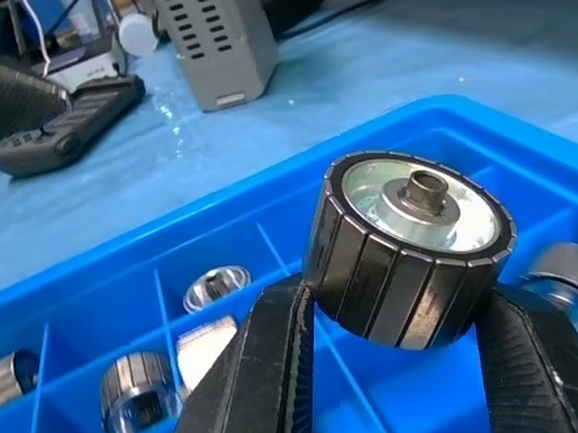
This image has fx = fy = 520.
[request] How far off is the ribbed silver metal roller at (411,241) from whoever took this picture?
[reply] The depth is 8.3 cm.
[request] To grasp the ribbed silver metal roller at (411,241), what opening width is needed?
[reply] Approximately 3.2 cm.
